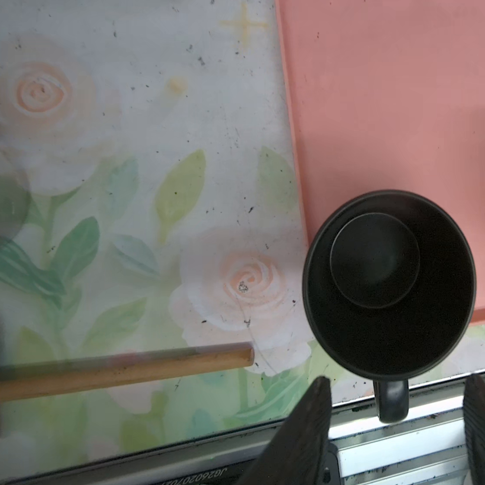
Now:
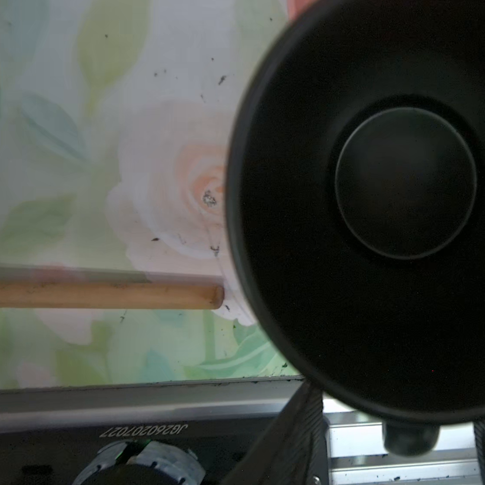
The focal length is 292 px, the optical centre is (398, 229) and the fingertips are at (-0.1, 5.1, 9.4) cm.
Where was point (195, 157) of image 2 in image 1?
[233, 261]
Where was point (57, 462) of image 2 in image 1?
out of view
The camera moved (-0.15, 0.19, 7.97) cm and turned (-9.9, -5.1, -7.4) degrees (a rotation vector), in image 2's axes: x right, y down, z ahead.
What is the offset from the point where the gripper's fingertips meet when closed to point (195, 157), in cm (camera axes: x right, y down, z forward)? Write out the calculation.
Same point in image 1: (233, 261)
Lens distortion: small
Corrected for the turn = (233, 261) rotated by (9.9, 5.1, 7.4) degrees = (266, 191)
Parallax in x = 266 - 195 = 71 px
Pixels from centre = 266 - 398 = -132 px
Depth = (focal length * move right - pixels from centre * move ahead) / parallax = (292 * (-0.15) - (-132) * 7.97) / 71 = (-43.8 - (-1052.04)) / 71 = 1008.24 / 71 = 14.2 cm
Right of the camera ~ -9.9 cm
Down from the camera ~ -3.2 cm
From the fingertips = (right, down, depth) - fingertips = (-9.9, -3.2, 14.2) - (-0.1, 5.1, 9.4) = (-9.8, -8.3, 4.8) cm
Between the fingers? no
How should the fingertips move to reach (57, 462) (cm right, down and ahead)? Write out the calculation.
Same point in image 1: out of view, so can't triangulate
Depth ~ 16.1 cm
Right of the camera ~ -18.8 cm
Down from the camera ~ 12.1 cm
From the fingertips = (right, down, depth) - fingertips = (-18.8, 12.1, 16.1) - (-0.1, 5.1, 9.4) = (-18.7, 7.0, 6.7) cm
Between the fingers? no
